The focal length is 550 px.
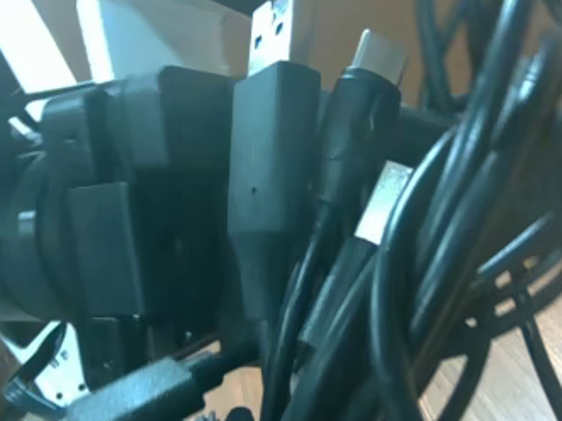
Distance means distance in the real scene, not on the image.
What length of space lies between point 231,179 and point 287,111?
0.059ft

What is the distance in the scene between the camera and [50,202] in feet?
0.47

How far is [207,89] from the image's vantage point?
0.12 meters

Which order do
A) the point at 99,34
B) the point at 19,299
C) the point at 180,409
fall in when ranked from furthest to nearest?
the point at 19,299
the point at 99,34
the point at 180,409

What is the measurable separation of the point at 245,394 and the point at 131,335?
610 mm

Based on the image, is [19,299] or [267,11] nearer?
[267,11]

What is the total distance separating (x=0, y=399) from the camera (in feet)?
8.40

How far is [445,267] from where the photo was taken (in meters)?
0.09

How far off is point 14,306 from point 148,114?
9.6cm

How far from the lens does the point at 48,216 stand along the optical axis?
5.68 inches

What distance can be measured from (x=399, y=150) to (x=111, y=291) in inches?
2.60

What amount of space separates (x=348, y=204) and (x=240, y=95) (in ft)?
0.11

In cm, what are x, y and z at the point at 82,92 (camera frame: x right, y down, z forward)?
(-3.9, -2.3, 11.0)

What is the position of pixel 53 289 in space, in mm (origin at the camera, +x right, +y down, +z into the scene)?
(-62, 22, 150)

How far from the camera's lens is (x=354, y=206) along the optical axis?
108mm

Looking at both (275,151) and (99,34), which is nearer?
(275,151)

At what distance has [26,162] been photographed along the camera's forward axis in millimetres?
160

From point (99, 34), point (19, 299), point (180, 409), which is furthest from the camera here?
point (19, 299)

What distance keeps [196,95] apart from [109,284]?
0.139ft

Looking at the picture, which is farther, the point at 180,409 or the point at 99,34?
the point at 99,34

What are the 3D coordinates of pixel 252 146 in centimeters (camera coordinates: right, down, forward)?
(-0.6, -1.3, 11.3)

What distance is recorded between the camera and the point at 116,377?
0.12 meters

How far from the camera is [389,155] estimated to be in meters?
0.11
